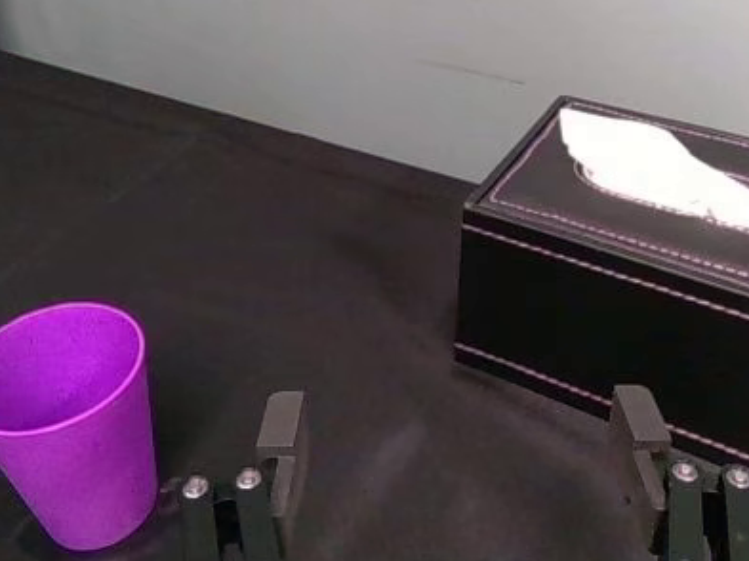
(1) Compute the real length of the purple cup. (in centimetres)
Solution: 9.3 cm
